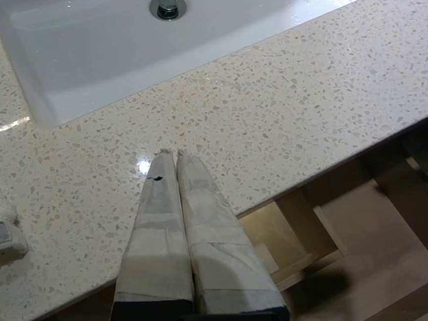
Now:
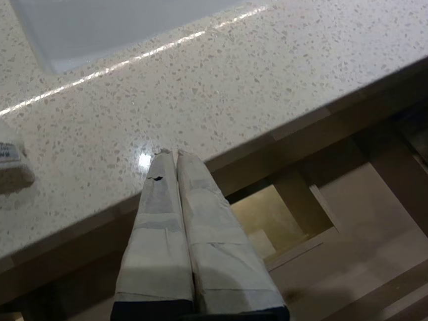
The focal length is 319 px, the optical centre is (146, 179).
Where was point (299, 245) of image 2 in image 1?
[303, 269]
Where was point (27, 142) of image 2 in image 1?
[19, 206]
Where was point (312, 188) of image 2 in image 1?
[316, 209]
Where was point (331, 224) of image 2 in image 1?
[335, 248]
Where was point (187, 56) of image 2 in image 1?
[190, 107]
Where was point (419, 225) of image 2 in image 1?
[425, 244]
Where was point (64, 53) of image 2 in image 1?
[60, 84]
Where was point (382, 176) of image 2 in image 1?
[386, 193]
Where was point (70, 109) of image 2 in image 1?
[65, 168]
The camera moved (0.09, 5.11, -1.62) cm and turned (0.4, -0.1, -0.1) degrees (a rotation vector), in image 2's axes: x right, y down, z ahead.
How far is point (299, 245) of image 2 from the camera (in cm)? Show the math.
Match in image 1: (303, 269)
Lens distortion: small
Corrected for the turn = (303, 269) rotated by (-0.4, 0.1, 0.1) degrees = (304, 272)
Shift in y = 272 - 245 = 27 px
Pixels from centre = 272 - 179 = 93 px
Depth = (focal length * move down - pixels from centre * move ahead) / shift = (319 * 5.11 - 93 * (-1.62)) / 27 = (1630.09 - (-150.66)) / 27 = 1780.75 / 27 = 66.0 cm
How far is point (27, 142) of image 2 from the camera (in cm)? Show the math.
Match in image 1: (19, 206)
Lens distortion: small
Corrected for the turn = (19, 206) rotated by (-0.4, 0.1, 0.1) degrees = (20, 208)
Shift in y = 208 - 142 = 66 px
Pixels from centre = 208 - 179 = 29 px
Depth = (focal length * move down - pixels from centre * move ahead) / shift = (319 * 5.11 - 29 * (-1.62)) / 66 = (1630.09 - (-46.98)) / 66 = 1677.07 / 66 = 25.4 cm
